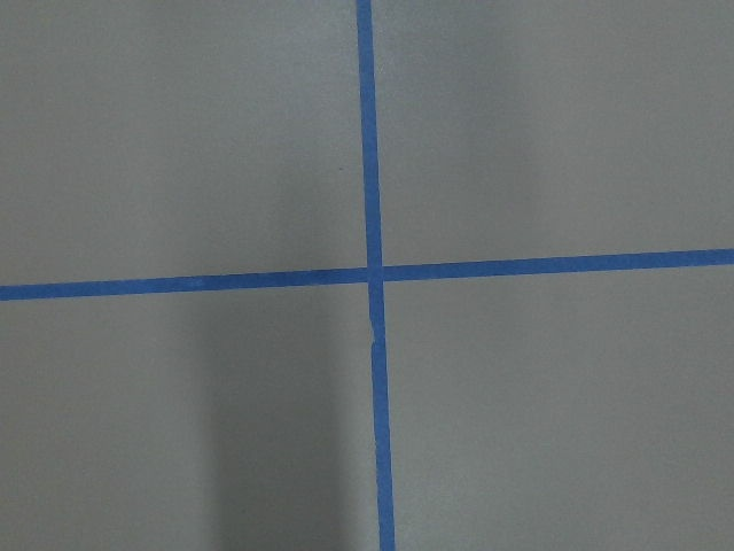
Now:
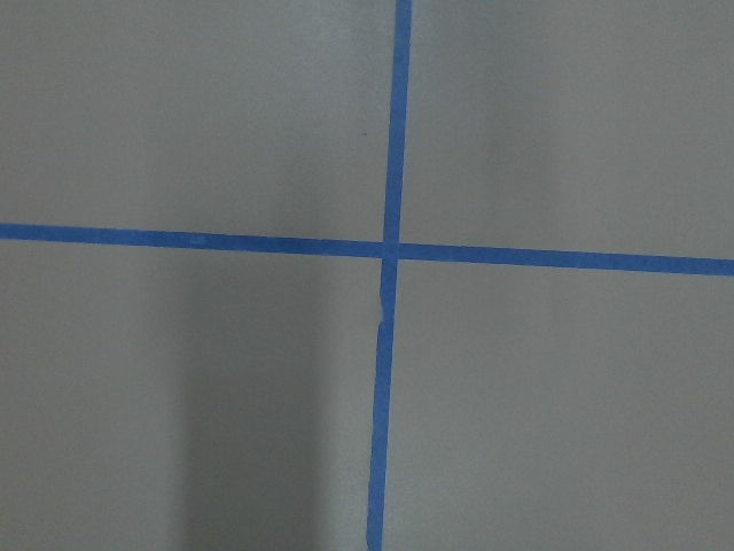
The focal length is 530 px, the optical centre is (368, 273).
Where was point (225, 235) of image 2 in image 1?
[220, 276]
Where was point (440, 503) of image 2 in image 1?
[448, 511]
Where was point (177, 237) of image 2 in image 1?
[176, 282]
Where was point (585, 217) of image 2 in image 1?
[556, 224]
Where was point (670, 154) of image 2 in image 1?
[630, 156]
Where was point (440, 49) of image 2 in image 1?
[403, 83]
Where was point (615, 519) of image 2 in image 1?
[618, 511]
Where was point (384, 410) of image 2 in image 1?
[385, 426]
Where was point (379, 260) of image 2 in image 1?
[365, 284]
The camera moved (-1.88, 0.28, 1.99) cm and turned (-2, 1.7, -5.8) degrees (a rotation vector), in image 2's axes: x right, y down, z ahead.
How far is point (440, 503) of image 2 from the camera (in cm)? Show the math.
Same point in image 1: (448, 511)
Lens distortion: small
Corrected for the turn = (448, 511) rotated by (2, -1.7, 5.8) degrees = (408, 494)
Shift in x = 408 - 440 = -32 px
Pixels from centre = 408 - 368 = 40 px
Depth = (focal length · move right - pixels from centre · move ahead) / shift = (530 · (-1.88) - 40 · 1.99) / (-32) = (-996.4 - 79.6) / (-32) = -1076 / (-32) = 33.6 cm
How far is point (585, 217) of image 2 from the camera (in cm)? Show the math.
Same point in image 1: (556, 224)
Lens distortion: small
Corrected for the turn = (556, 224) rotated by (2, -1.7, 5.8) degrees = (544, 224)
Shift in x = 544 - 585 = -41 px
Pixels from centre = 544 - 368 = 176 px
Depth = (focal length · move right - pixels from centre · move ahead) / shift = (530 · (-1.88) - 176 · 1.99) / (-41) = (-996.4 - 350.24) / (-41) = -1346.64 / (-41) = 32.8 cm
